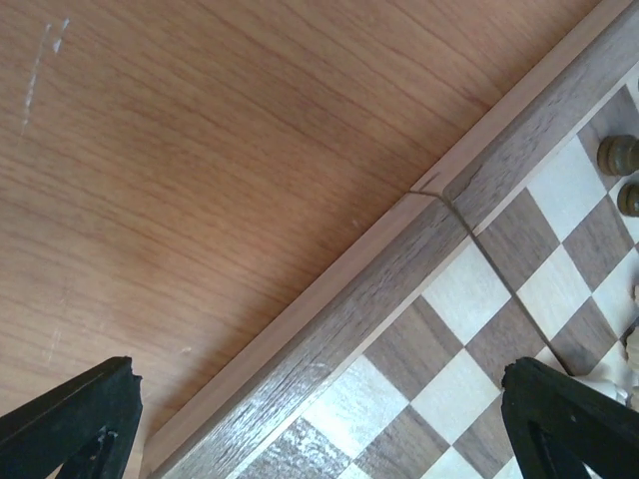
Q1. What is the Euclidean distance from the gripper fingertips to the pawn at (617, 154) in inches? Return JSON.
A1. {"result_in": 5.8}

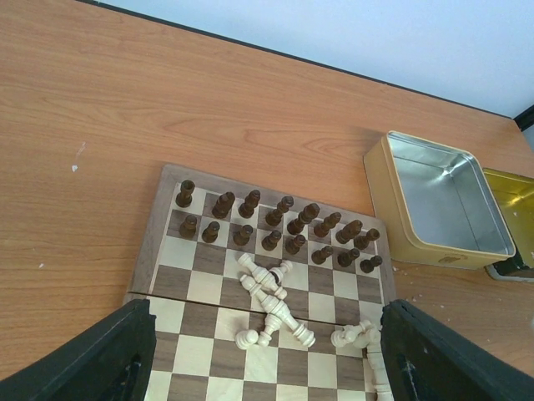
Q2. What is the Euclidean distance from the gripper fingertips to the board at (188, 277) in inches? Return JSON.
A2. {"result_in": 8.9}

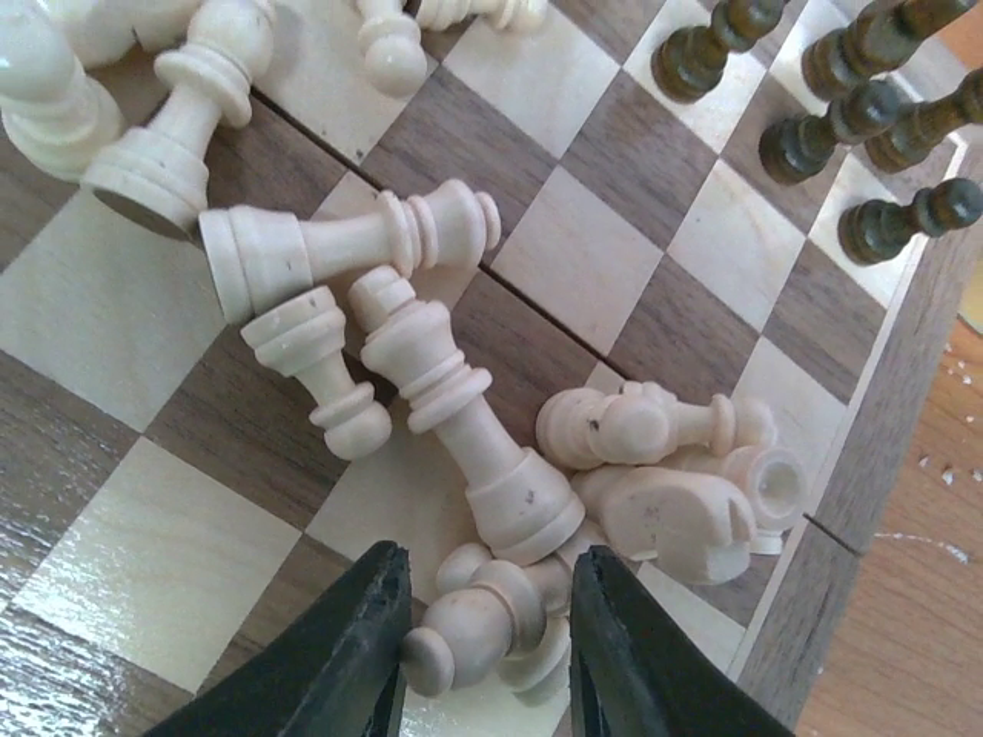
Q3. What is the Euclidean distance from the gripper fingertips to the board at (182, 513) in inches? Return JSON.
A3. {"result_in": 2.1}

